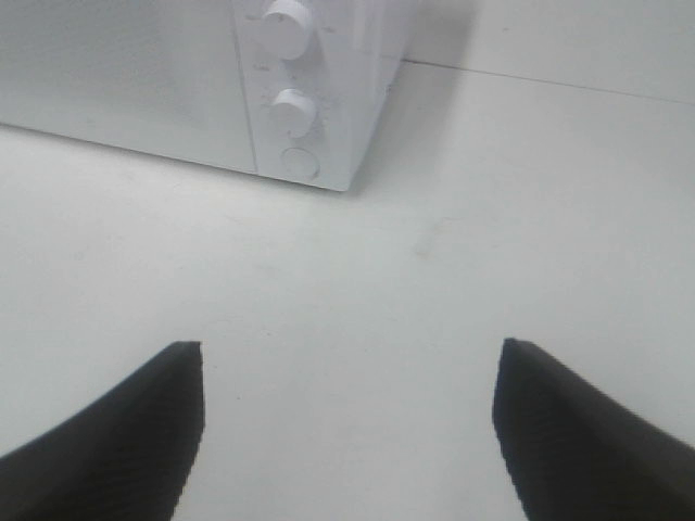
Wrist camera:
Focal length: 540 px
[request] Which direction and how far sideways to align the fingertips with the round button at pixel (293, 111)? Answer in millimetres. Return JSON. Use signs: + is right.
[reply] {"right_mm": -36}
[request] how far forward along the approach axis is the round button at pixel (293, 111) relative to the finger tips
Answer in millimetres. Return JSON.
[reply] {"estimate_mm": 332}
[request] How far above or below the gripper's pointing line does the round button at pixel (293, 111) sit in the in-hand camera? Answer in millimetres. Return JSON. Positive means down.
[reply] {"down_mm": -15}
